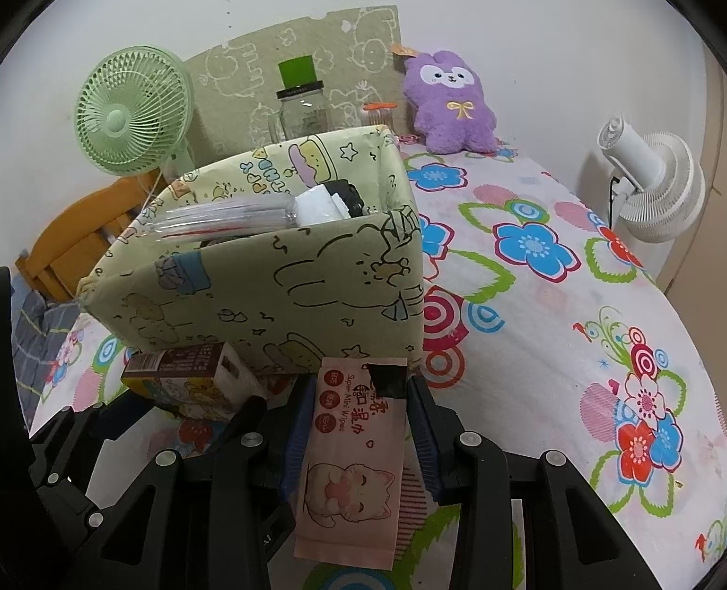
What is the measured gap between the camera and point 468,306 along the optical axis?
0.185 metres

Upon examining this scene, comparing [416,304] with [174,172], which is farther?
[174,172]

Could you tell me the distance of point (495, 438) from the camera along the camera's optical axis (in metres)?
0.122

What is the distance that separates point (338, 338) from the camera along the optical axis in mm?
137

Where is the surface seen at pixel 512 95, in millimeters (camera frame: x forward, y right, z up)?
(436, 305, 414)

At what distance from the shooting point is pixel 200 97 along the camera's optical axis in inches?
16.31

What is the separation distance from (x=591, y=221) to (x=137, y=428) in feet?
1.511

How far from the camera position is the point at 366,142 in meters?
0.204

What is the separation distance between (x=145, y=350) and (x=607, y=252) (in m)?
0.377

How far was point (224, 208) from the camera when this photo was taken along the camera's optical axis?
17.0 centimetres

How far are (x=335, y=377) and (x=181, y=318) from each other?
8.3 centimetres

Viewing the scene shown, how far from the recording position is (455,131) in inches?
14.58

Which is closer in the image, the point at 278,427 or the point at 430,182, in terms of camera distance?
the point at 278,427

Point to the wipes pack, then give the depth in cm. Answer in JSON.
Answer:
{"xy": [353, 460], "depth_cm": 9.4}

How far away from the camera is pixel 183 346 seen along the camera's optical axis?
0.142 metres

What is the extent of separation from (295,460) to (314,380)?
1.78 inches

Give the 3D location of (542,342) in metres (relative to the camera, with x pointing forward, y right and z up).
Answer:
(0.155, 0.112, -0.028)

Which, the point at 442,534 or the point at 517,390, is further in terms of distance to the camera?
the point at 517,390
